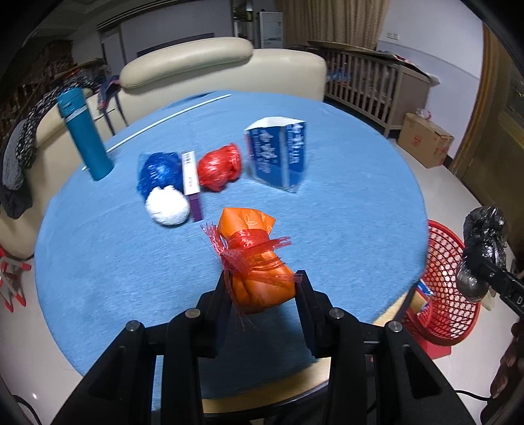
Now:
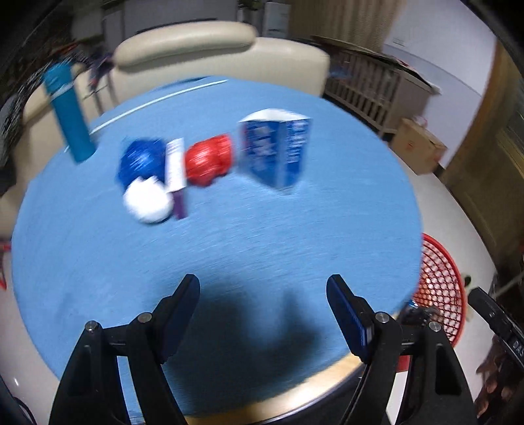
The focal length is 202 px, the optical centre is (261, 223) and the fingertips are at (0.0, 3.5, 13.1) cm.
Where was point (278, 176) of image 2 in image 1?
[284, 176]
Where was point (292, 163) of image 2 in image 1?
[294, 163]
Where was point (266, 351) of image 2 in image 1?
[281, 333]
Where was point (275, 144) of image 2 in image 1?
[278, 148]
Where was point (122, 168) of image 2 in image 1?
[141, 180]
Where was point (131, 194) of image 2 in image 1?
[153, 201]
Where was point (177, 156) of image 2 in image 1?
[192, 165]
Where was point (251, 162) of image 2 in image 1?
[259, 166]
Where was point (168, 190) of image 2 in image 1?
[187, 194]
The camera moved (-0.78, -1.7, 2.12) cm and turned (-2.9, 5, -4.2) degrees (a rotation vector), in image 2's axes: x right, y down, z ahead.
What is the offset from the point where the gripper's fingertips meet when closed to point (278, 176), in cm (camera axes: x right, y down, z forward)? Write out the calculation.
In image 1: (284, 176)
Lens distortion: small
Without the rotation = (284, 176) rotated by (2.9, -5, 4.2) degrees = (270, 167)
Shift in y = 167 - 176 = -9 px, too small to triangulate
Estimated depth ≈ 23.3 cm
Right of the camera ≈ 2.0 cm
Down from the camera ≈ -5.6 cm
From the fingertips = (right, down, depth) - fingertips = (2.0, -5.6, 23.3) - (0.0, 3.5, 13.1) = (2.0, -9.1, 10.2) cm
Between the fingers? no
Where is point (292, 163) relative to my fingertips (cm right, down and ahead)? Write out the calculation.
In image 1: (294, 163)
Lens distortion: too large to triangulate
Estimated depth ≈ 22.8 cm
Right of the camera ≈ 3.6 cm
Down from the camera ≈ -7.1 cm
From the fingertips = (right, down, depth) - fingertips = (3.6, -7.1, 22.8) - (0.0, 3.5, 13.1) = (3.6, -10.6, 9.7) cm
Between the fingers? no
